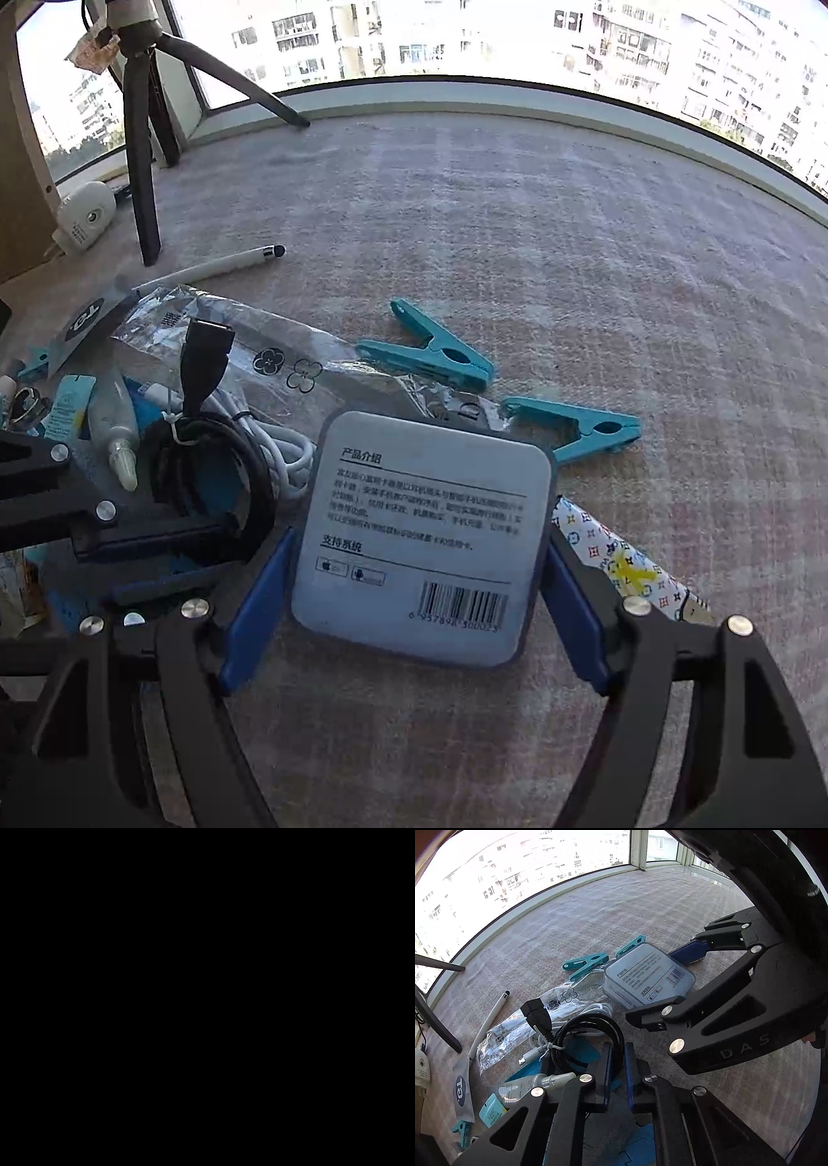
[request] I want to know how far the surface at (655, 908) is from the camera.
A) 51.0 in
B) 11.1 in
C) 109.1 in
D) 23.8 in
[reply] B) 11.1 in
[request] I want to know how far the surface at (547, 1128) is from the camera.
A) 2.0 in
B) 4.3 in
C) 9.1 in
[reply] A) 2.0 in
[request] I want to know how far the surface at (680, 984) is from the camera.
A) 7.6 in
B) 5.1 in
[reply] B) 5.1 in
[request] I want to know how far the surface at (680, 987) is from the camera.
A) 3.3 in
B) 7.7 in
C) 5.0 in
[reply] C) 5.0 in
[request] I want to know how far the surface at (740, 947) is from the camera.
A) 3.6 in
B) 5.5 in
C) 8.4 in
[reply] A) 3.6 in
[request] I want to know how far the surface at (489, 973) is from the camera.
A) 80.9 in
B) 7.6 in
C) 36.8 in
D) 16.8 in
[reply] B) 7.6 in
